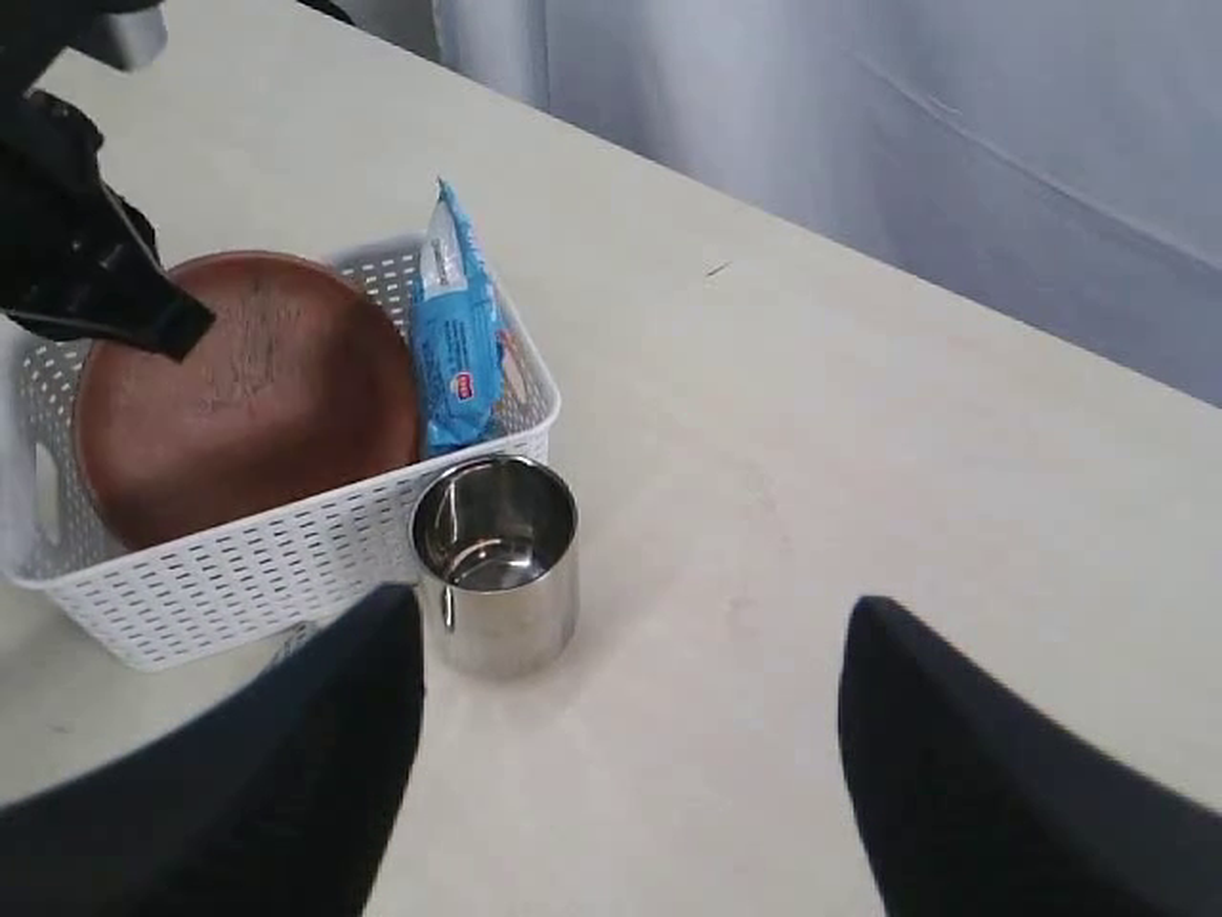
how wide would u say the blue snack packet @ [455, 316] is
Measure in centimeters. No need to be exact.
4 centimeters, roughly.

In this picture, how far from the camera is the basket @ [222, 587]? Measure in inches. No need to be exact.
Roughly 15 inches from the viewpoint.

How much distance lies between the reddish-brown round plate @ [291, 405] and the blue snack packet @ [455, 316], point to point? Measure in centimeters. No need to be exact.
Somewhere around 10 centimeters.

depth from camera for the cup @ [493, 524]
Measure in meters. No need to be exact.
0.42 meters or so.

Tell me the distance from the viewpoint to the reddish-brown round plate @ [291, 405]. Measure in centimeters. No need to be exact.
The depth is 45 centimeters.

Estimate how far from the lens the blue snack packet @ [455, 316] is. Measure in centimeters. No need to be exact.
I'd estimate 42 centimeters.

